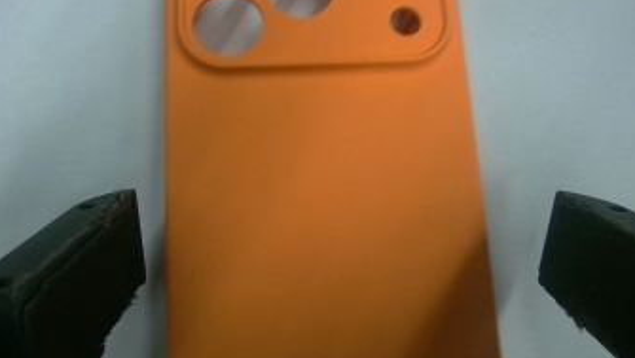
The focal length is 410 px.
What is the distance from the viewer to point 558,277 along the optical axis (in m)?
0.082

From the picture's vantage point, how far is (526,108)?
0.381ft

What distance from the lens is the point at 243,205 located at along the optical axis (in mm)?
92

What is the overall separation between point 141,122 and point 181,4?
0.032 m

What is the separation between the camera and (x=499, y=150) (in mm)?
114

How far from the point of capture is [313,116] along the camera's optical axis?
3.79 inches

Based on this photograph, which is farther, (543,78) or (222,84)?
(543,78)

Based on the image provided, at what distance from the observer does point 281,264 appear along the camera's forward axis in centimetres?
9.1

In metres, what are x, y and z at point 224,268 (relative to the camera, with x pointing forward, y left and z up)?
(0.090, 0.021, -0.020)

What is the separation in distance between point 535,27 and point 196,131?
3.95 inches

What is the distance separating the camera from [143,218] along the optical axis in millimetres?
103

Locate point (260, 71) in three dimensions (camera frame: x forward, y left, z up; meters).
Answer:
(0.097, 0.014, 0.026)

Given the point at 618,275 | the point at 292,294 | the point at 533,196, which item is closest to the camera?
the point at 618,275

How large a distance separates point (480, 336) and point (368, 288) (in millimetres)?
27

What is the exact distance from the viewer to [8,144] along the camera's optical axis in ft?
0.340

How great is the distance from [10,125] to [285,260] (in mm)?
81

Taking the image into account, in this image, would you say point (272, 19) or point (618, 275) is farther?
point (272, 19)
